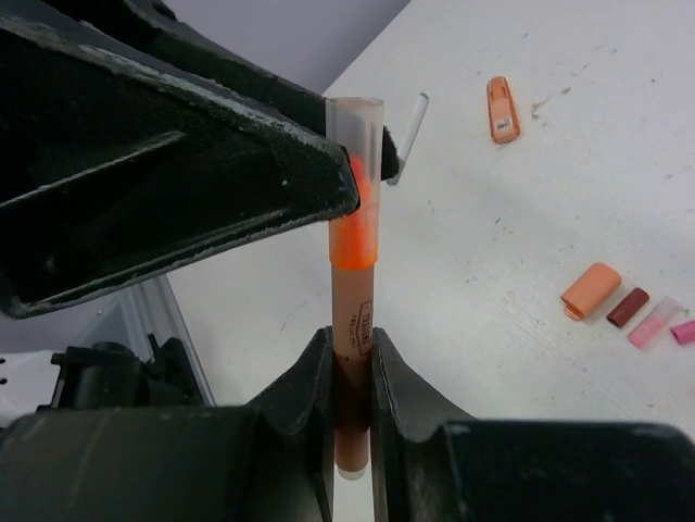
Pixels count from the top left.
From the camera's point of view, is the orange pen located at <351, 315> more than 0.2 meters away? nope
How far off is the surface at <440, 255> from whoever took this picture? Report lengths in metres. The surface at <440, 255> appears at a camera distance of 0.411 meters.
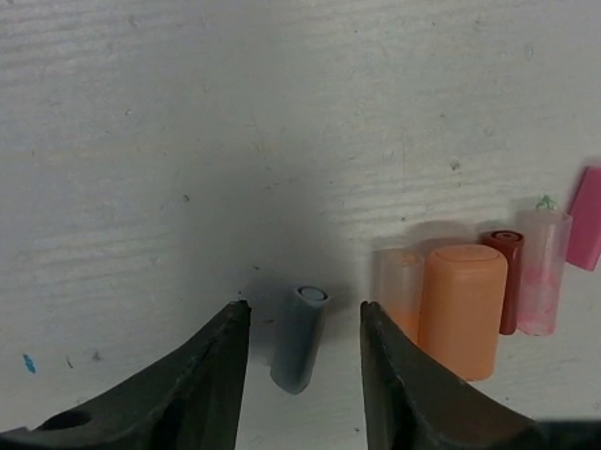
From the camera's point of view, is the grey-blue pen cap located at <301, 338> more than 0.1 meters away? yep
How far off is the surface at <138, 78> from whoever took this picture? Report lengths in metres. The surface at <138, 78> appears at a camera distance of 0.131 meters.
